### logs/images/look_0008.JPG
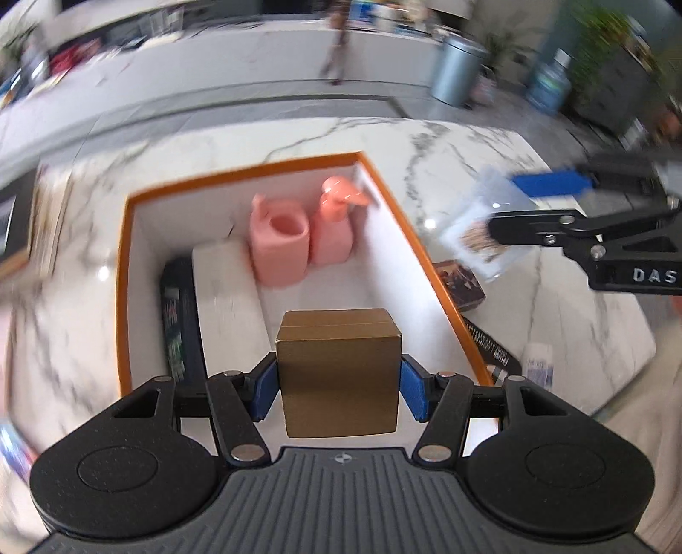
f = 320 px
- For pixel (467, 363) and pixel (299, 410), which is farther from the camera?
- Pixel (467, 363)
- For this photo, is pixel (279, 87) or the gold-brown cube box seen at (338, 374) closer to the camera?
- The gold-brown cube box seen at (338, 374)
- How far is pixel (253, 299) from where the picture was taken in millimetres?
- Approx. 274 mm
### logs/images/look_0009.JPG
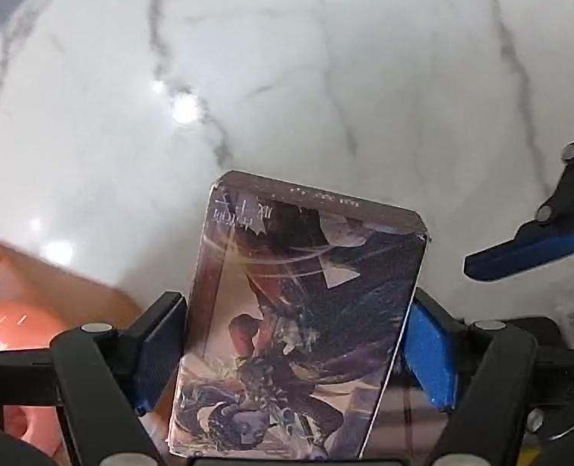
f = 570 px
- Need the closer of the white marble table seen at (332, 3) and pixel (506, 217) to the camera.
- Pixel (506, 217)
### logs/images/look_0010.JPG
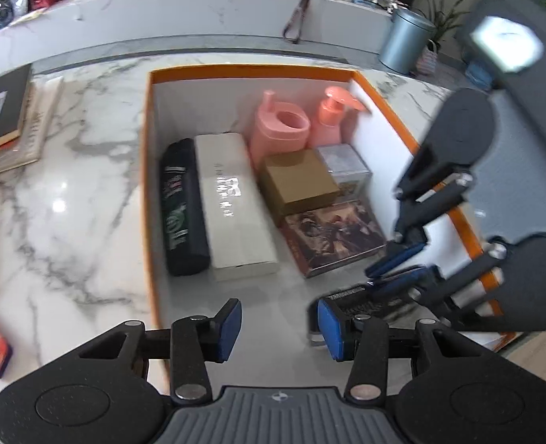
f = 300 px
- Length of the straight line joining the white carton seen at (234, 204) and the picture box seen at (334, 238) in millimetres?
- Approx. 94 mm
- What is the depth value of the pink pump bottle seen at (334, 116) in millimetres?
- Approx. 284 mm
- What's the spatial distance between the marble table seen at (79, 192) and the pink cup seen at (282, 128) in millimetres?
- Approx. 225 mm
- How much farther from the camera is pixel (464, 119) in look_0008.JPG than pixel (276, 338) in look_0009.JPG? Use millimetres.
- 1297 mm
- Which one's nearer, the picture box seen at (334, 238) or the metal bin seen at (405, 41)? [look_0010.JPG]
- The picture box
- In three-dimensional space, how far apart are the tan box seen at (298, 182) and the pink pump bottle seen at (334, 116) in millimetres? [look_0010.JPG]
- Approx. 83 mm
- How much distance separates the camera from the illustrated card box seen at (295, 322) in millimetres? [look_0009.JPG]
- Approx. 132 mm
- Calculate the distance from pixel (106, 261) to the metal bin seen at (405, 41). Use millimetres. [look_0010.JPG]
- Approx. 1830 mm
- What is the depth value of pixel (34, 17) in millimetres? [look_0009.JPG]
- Approx. 419 mm
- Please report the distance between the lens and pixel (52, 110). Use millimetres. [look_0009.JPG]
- Approx. 383 mm
